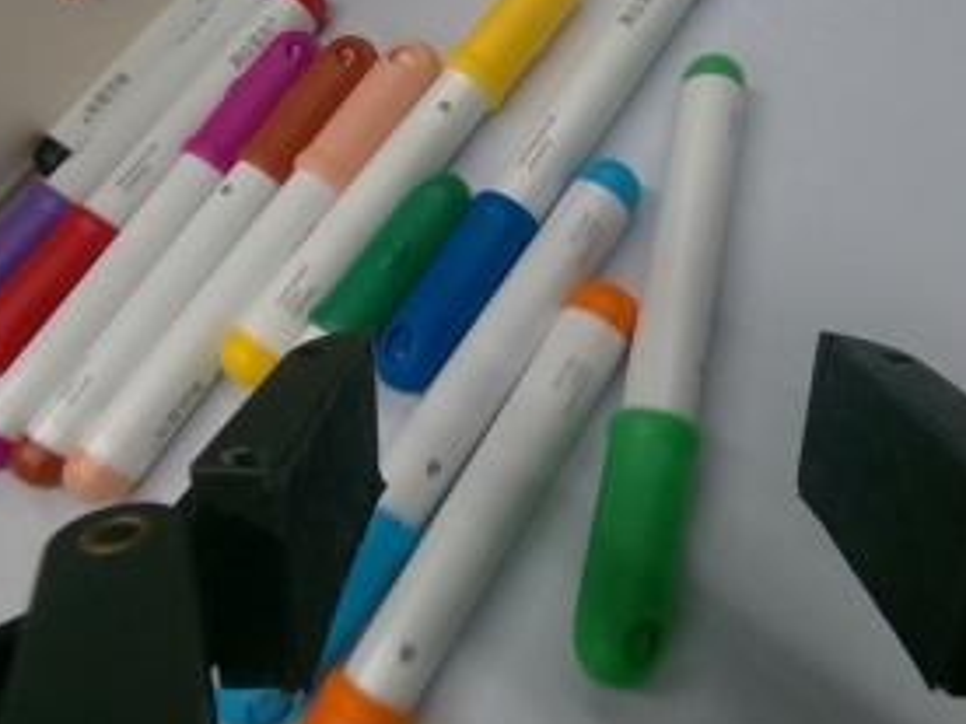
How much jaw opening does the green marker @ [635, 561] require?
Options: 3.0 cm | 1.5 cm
1.5 cm
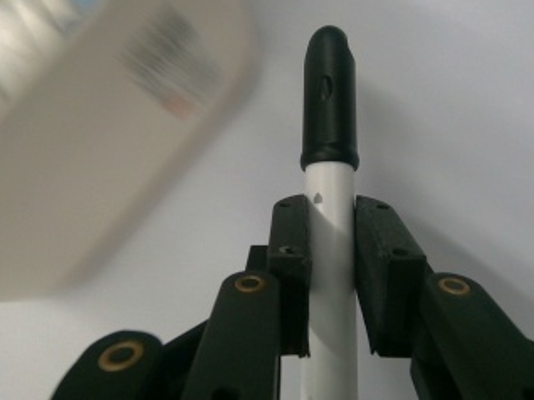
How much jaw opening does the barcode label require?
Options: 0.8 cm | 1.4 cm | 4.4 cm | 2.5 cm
2.5 cm
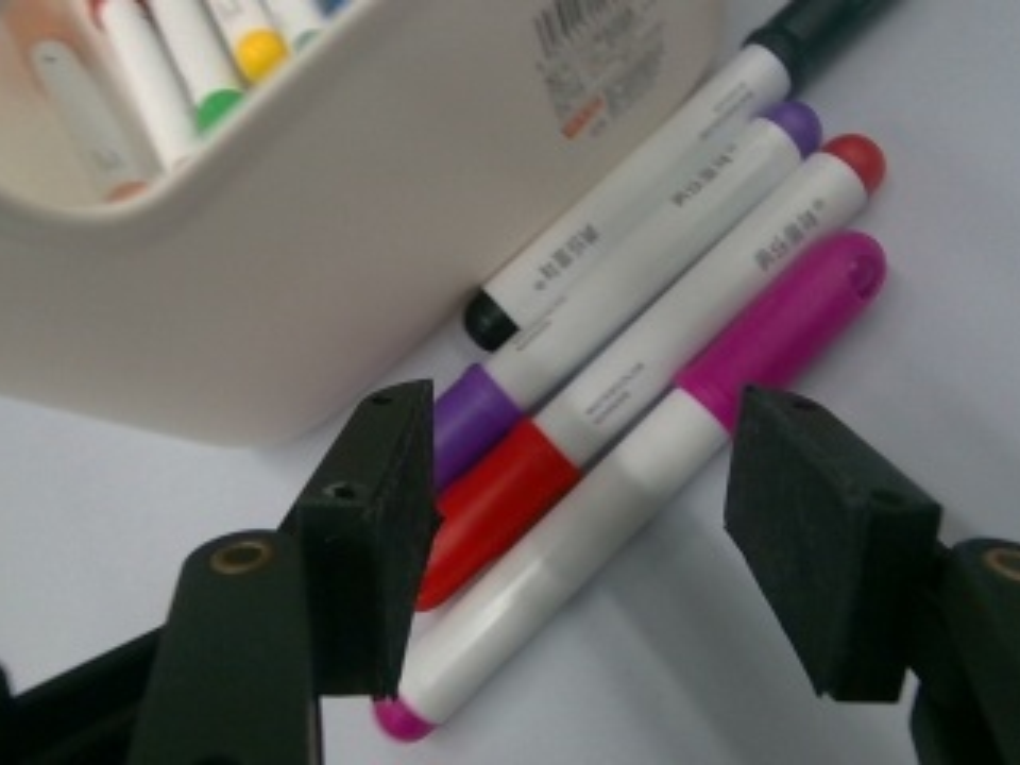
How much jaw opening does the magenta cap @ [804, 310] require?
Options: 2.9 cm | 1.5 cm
1.5 cm
